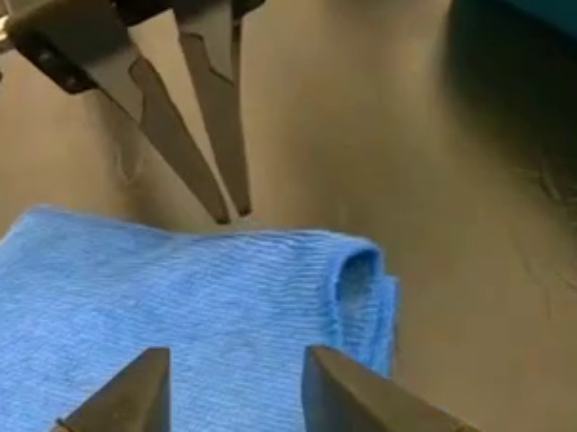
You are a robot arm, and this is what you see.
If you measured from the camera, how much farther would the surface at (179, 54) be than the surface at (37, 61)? 15.9 cm.
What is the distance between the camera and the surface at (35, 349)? 17.3 cm.
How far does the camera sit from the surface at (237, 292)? 18.2 cm.
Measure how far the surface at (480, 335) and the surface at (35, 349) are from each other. 12.9 cm.
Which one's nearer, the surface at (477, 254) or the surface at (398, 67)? The surface at (477, 254).
